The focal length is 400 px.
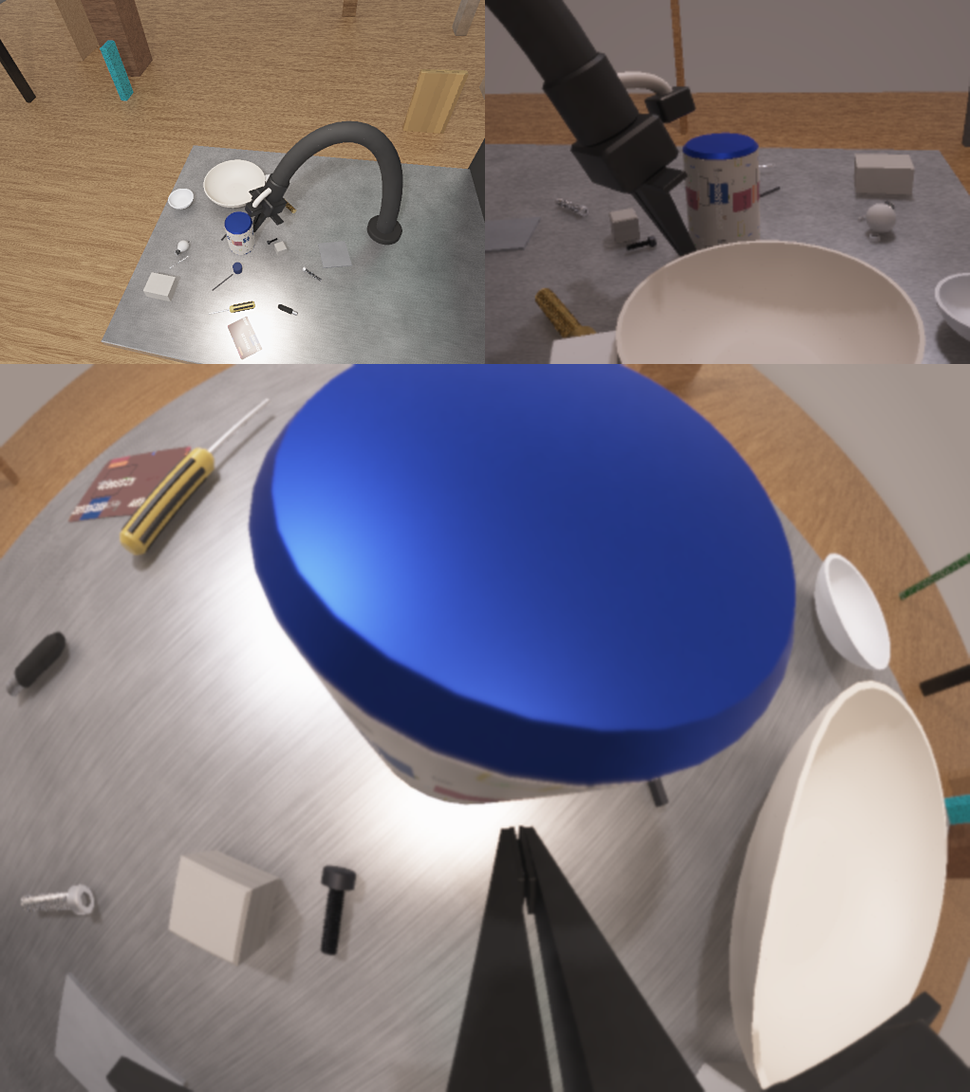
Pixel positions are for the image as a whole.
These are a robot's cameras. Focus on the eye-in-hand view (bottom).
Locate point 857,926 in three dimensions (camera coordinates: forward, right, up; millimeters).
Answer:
(141, 217, -116)

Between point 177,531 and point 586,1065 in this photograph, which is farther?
point 177,531

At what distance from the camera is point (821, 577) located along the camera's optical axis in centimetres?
16.9

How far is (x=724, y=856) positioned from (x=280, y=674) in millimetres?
195

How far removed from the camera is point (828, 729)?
0.449 ft

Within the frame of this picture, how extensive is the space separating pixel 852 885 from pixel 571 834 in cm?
19.0

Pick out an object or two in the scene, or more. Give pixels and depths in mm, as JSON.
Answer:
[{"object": "screwdriver", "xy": [175, 491], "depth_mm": 129}, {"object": "bowl", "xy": [838, 887], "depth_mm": 150}, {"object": "bolt", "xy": [335, 904], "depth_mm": 115}, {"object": "plug", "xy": [41, 662], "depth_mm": 107}, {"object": "cube", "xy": [221, 904], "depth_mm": 92}, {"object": "can", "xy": [523, 575], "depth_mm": 32}]

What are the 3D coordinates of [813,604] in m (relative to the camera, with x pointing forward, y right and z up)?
(0.192, 0.215, 0.081)

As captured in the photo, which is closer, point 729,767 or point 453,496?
point 453,496

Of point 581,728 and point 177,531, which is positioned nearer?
point 581,728

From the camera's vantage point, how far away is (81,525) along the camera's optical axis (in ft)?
0.430

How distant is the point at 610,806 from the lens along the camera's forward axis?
0.144 m

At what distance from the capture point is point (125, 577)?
13.1 centimetres

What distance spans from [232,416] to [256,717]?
0.669 ft

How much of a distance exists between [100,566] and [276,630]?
0.131 meters

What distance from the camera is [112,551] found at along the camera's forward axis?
13.2 centimetres

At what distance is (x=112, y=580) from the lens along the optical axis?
0.130m

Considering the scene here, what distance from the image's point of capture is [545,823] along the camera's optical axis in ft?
0.455
